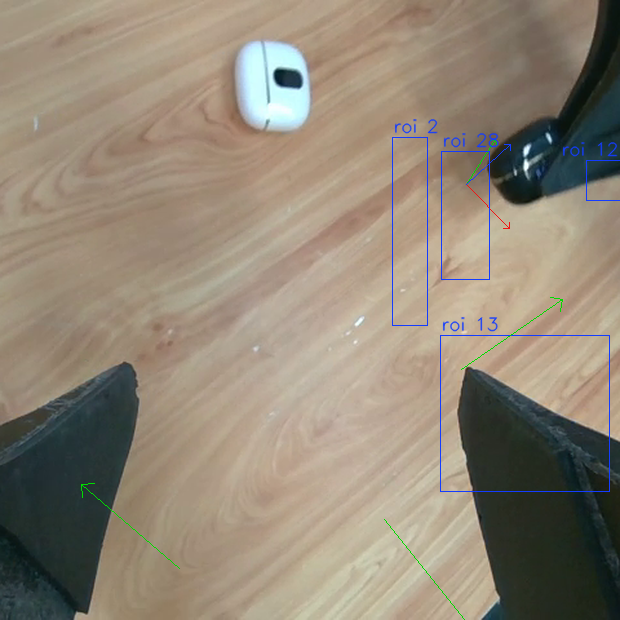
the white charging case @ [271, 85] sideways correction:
Left 17 mm.
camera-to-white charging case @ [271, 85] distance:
327 mm.
